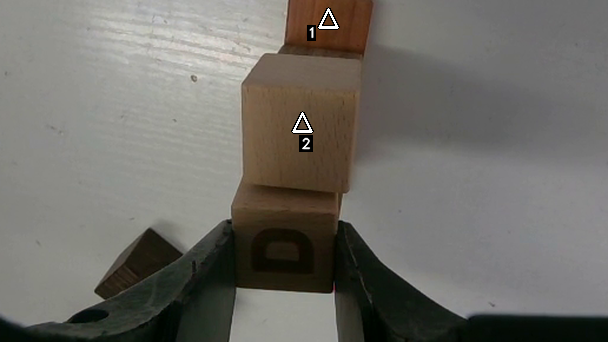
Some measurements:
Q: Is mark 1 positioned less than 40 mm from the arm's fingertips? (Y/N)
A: N
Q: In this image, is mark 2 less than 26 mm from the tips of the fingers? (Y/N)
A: N
